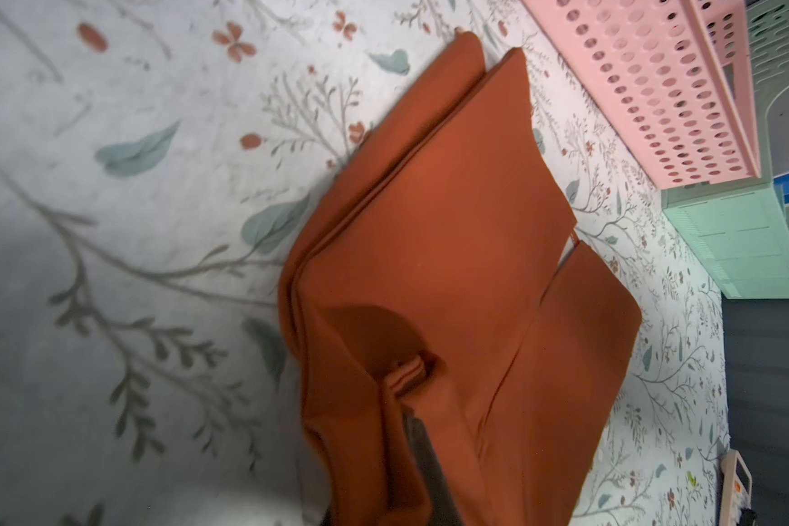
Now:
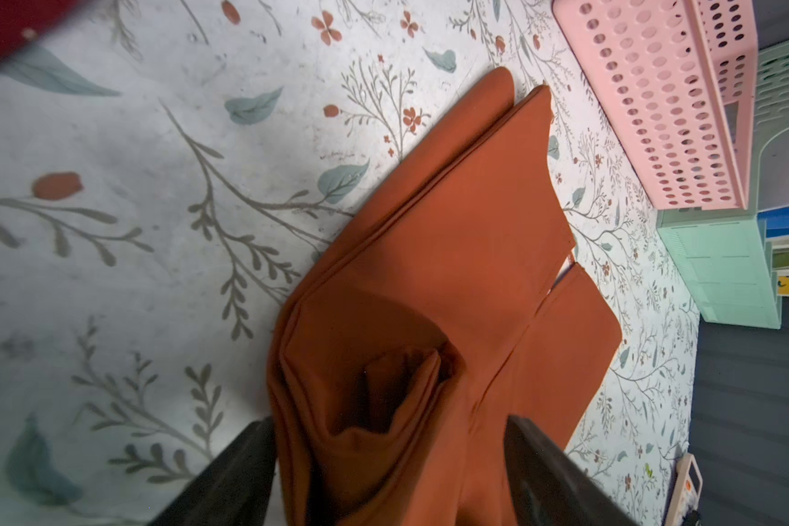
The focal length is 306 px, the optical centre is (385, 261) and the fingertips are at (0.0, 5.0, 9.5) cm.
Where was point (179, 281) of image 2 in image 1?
[41, 401]
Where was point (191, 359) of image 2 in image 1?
[70, 503]
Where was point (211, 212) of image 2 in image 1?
[86, 299]
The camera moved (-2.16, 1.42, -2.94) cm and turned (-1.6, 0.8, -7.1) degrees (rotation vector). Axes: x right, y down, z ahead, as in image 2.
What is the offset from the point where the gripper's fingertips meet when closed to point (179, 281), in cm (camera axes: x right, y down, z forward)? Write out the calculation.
Match in image 1: (41, 401)
Lens distortion: small
Corrected for the turn = (41, 401) rotated by (1.6, -0.8, 7.1) degrees = (21, 349)
Shift in x = 21 - 179 = -158 px
Pixels from centre = 21 - 385 = -364 px
Depth = (focal length * move right - pixels from centre * move ahead) / shift = (306 * (-2.16) - (-364) * (-2.94)) / (-158) = (-660.96 - 1070.16) / (-158) = -1731.12 / (-158) = 11.0 cm
Right of the camera = (x - centre x) * depth / focal length = (179 - 385) * 11.0 / 306 = -7.4 cm
Down from the camera = (y - centre y) * depth / focal length = (281 - 261) * 11.0 / 306 = 0.7 cm
Offset = (right, down, depth) - fingertips = (-7.4, 0.7, 11.0) - (0.0, 5.0, 9.5) = (-7.4, -4.3, 1.5) cm
Between the fingers? no
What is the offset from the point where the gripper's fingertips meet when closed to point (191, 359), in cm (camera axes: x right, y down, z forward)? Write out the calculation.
Match in image 1: (70, 503)
Lens distortion: small
Corrected for the turn = (70, 503) rotated by (1.6, -0.8, 7.1) degrees = (40, 452)
Shift in x = 40 - 191 = -151 px
Pixels from centre = 40 - 385 = -345 px
Depth = (focal length * move right - pixels from centre * move ahead) / shift = (306 * (-2.16) - (-345) * (-2.94)) / (-151) = (-660.96 - 1014.3) / (-151) = -1675.26 / (-151) = 11.1 cm
Right of the camera ≈ -7.1 cm
Down from the camera ≈ 3.4 cm
Offset = (right, down, depth) - fingertips = (-7.1, 3.4, 11.1) - (0.0, 5.0, 9.5) = (-7.1, -1.6, 1.6) cm
Between the fingers? no
